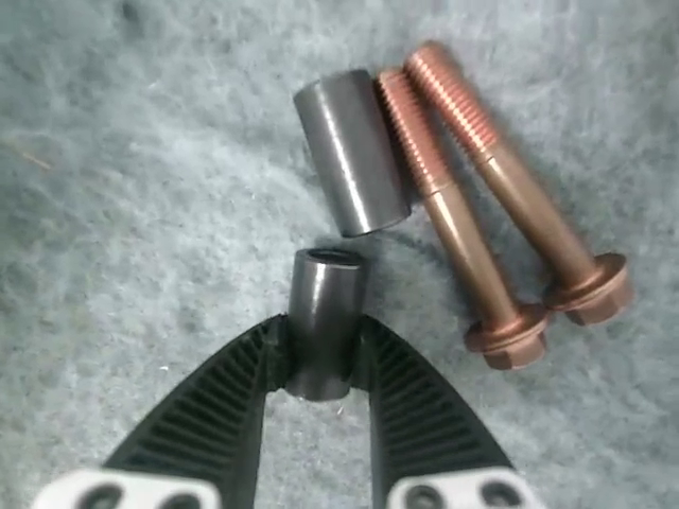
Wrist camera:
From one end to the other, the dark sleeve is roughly 3.8 cm.
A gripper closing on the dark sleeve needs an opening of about 1.6 cm.
